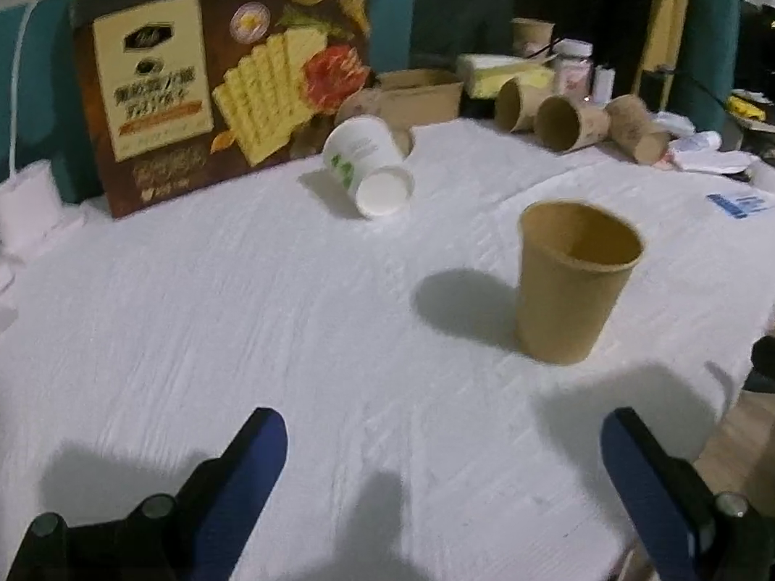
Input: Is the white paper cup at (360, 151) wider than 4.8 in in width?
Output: no
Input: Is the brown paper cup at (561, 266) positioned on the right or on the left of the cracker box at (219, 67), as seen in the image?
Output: right
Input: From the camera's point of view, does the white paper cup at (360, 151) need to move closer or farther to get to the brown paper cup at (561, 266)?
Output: closer
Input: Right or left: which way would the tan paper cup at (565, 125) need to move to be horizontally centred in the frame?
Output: left
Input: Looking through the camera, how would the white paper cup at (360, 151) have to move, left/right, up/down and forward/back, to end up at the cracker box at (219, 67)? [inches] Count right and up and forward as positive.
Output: [-6.2, +4.3, +0.1]
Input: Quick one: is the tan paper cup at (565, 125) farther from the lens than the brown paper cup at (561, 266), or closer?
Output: farther
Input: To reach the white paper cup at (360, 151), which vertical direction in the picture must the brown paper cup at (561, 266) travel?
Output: up
